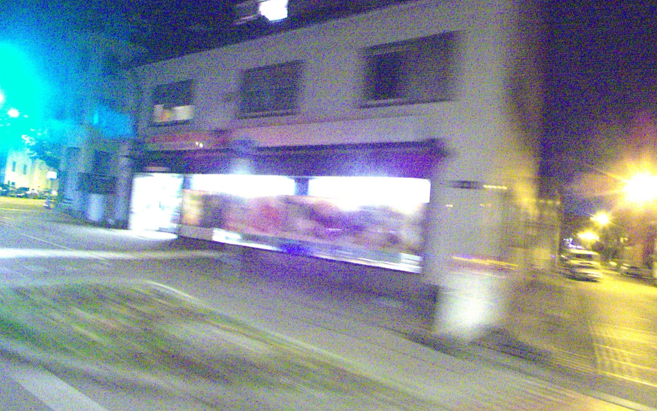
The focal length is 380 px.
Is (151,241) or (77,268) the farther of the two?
(151,241)

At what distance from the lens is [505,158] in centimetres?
987

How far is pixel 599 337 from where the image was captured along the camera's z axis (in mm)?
7557

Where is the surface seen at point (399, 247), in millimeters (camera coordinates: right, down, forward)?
(1777, 1007, 9262)

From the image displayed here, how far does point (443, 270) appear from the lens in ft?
29.6

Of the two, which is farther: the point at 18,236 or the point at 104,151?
the point at 104,151

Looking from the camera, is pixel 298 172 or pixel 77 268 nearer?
pixel 77 268

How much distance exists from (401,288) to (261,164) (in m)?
5.80

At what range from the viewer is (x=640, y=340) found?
7.59 metres

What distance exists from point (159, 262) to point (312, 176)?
178 inches

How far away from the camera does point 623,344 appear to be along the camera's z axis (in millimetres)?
7097

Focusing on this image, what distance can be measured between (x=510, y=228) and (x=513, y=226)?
675mm

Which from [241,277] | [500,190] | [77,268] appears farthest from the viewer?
[500,190]

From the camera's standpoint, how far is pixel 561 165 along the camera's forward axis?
8617mm

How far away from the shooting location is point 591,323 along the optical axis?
896 cm

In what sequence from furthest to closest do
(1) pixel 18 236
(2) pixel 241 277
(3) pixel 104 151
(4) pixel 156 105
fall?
(3) pixel 104 151 → (4) pixel 156 105 → (1) pixel 18 236 → (2) pixel 241 277

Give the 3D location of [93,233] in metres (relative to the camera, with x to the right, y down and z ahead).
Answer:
(-7.85, 0.93, 12.84)

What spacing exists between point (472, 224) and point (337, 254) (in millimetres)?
3615

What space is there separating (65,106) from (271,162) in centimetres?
2153

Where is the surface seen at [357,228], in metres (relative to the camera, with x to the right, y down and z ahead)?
(0.77, 0.59, 9.91)

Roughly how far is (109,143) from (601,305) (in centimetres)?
2622

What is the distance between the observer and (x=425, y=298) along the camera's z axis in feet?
28.9

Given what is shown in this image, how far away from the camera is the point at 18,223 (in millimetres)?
13749
